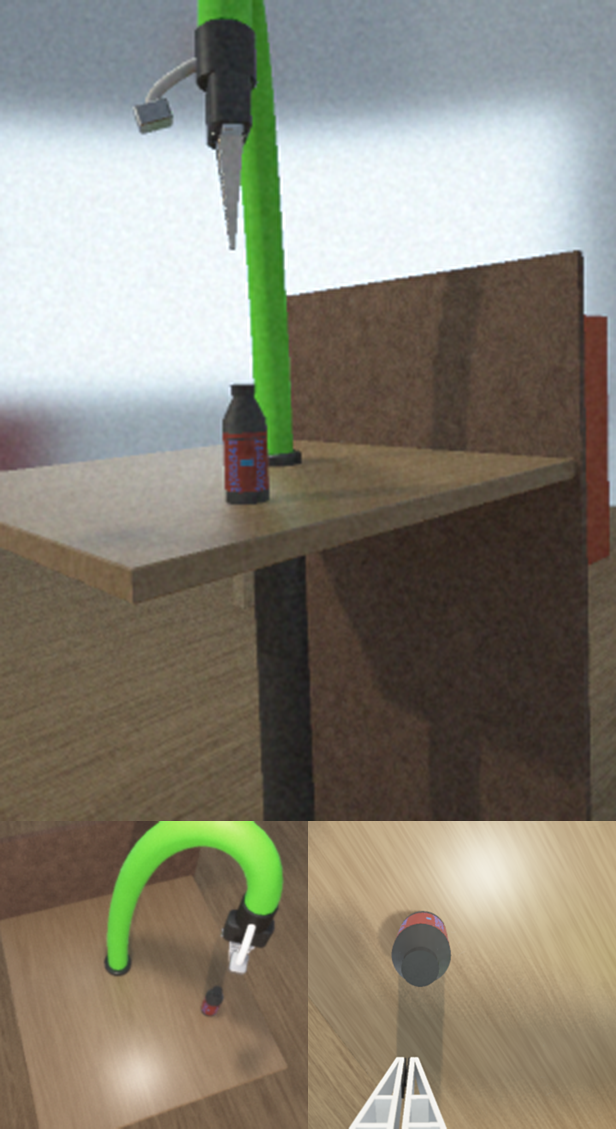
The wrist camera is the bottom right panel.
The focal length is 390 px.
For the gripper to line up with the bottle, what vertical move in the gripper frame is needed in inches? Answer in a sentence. You need 0.3 inches up.
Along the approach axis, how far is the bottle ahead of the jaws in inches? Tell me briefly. Around 6.5 inches forward.
